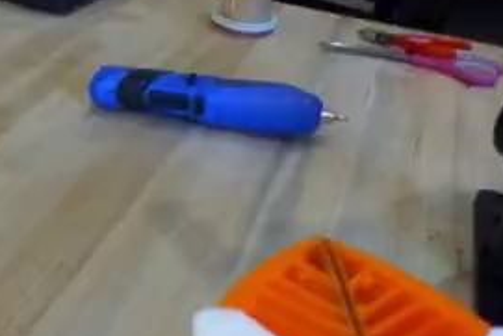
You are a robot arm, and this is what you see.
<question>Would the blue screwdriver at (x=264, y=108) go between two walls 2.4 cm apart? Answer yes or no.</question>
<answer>no</answer>
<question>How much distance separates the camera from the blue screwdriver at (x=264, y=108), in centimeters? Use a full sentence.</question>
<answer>The distance from the camera to the blue screwdriver at (x=264, y=108) is 57.5 cm.</answer>
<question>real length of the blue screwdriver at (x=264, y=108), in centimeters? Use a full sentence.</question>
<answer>The longest side of the blue screwdriver at (x=264, y=108) is approximately 23.3 cm.</answer>
